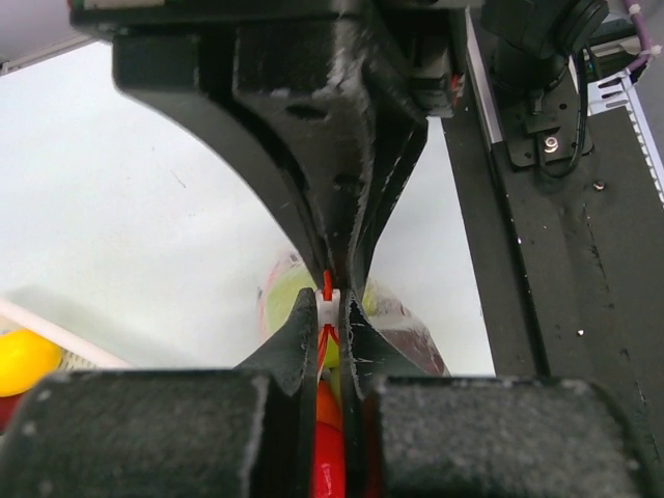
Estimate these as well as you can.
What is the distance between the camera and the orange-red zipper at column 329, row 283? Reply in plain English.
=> In this image, the depth of the orange-red zipper at column 329, row 283 is roughly 14.3 cm.
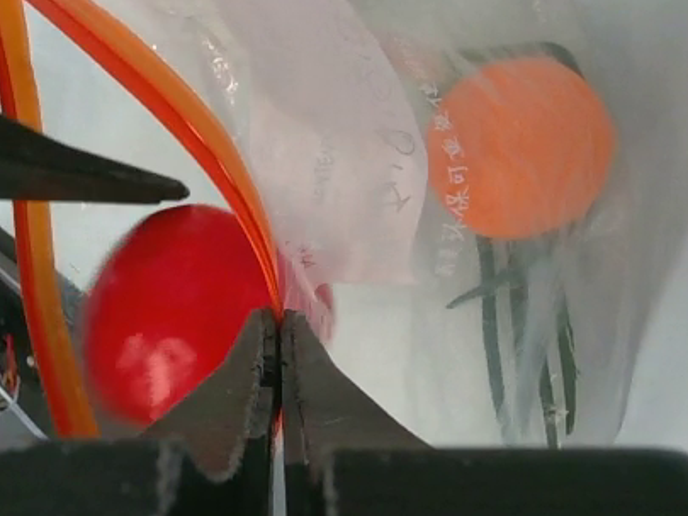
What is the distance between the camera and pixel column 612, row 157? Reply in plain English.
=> In this image, the depth of pixel column 612, row 157 is roughly 31.7 cm.
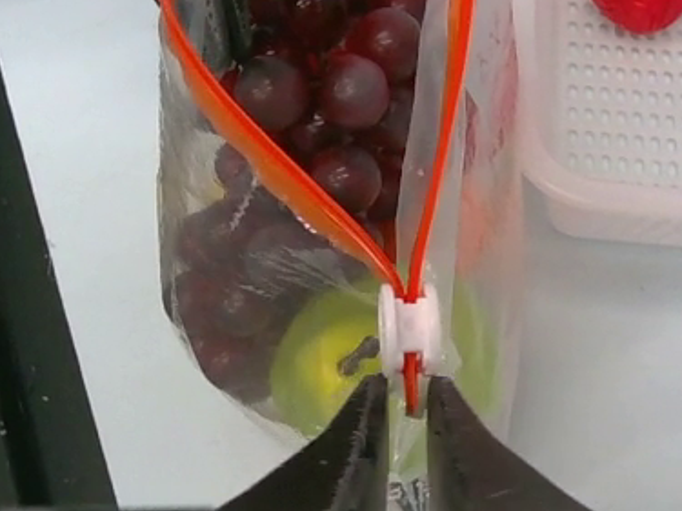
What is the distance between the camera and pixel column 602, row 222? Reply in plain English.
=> In this image, the depth of pixel column 602, row 222 is roughly 34.3 cm.
